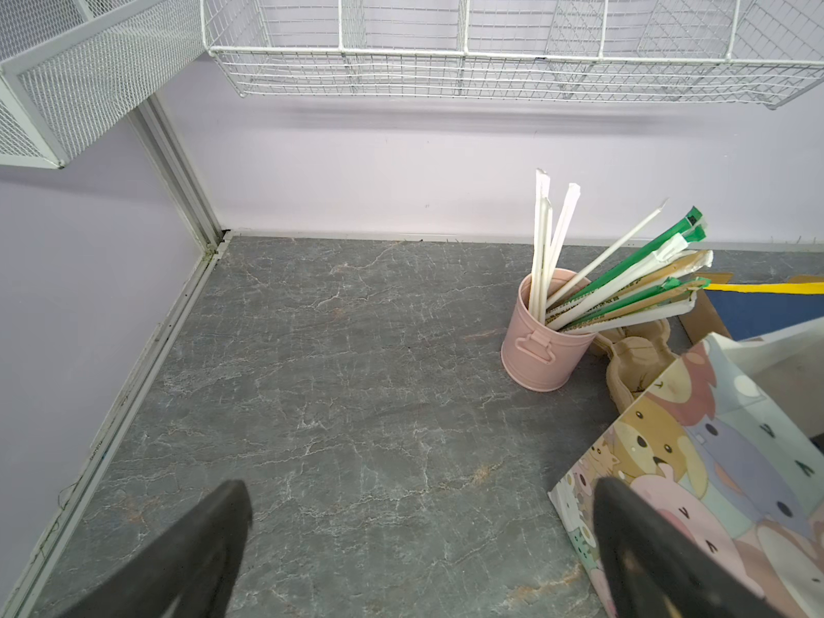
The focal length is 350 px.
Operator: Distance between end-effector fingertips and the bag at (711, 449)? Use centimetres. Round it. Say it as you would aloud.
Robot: seventeen centimetres
